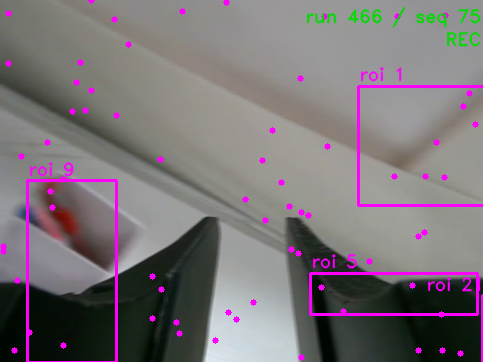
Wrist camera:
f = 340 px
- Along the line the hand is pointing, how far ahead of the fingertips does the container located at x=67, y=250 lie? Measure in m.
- 0.064 metres
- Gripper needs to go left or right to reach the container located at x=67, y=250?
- left
